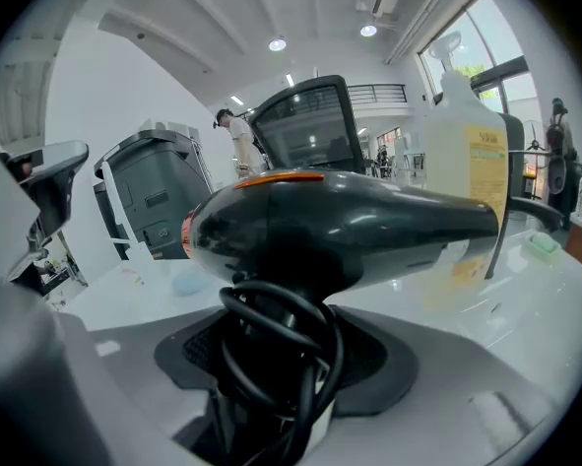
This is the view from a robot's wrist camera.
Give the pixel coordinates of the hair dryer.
(360, 227)
